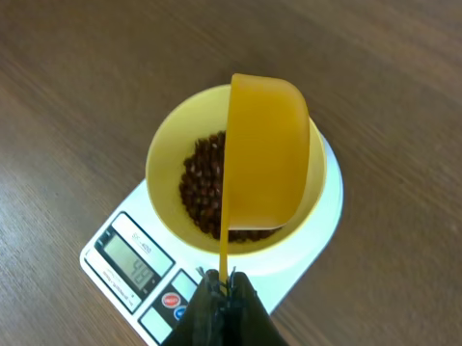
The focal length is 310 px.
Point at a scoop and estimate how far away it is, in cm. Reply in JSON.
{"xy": [267, 127], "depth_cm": 10.7}
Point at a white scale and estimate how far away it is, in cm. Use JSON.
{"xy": [139, 263], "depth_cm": 26.0}
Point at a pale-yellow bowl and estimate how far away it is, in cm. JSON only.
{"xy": [195, 120], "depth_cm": 24.0}
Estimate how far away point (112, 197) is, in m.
0.304
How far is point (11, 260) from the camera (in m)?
0.297
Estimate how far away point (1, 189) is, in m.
0.323
